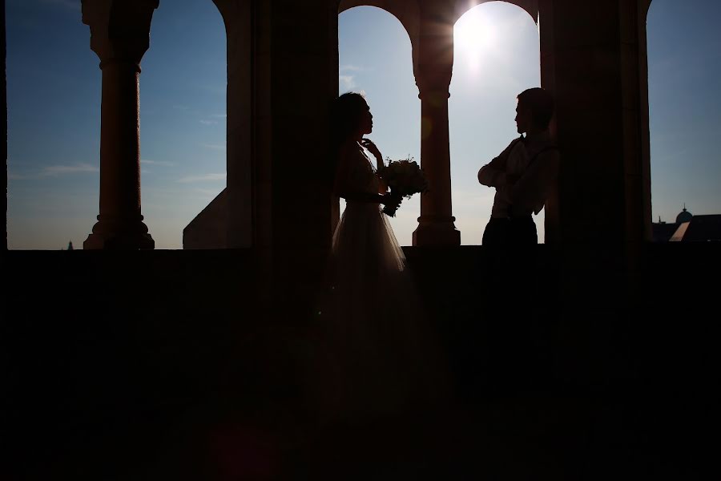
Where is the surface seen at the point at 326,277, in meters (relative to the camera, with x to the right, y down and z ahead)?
(-0.29, 0.32, 4.43)

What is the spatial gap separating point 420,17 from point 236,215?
7.41 m

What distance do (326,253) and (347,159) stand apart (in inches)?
38.1

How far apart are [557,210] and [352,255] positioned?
1.92 m

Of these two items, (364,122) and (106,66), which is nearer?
(364,122)

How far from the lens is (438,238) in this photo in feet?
35.4

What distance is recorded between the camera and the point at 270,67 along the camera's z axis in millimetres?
4613

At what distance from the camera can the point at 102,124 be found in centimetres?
927

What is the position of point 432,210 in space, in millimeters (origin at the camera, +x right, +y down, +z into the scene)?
(1526, -639, 10930)

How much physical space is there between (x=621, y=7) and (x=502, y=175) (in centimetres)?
188

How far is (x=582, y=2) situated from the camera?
4551 millimetres

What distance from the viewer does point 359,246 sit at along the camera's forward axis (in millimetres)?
4254

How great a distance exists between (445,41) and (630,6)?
21.2 ft

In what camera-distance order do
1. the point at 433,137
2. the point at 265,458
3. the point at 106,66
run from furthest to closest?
the point at 433,137, the point at 106,66, the point at 265,458

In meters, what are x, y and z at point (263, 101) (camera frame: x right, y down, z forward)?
(-0.88, -1.27, 4.68)

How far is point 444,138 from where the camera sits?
10.8 m

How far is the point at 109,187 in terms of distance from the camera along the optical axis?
29.8ft

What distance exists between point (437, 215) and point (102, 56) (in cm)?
702

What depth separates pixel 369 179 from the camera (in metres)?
4.36

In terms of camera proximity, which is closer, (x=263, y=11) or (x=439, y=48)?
(x=263, y=11)

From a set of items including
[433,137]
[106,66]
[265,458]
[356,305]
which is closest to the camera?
[265,458]

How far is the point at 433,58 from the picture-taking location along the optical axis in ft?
34.5

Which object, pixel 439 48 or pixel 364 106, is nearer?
pixel 364 106
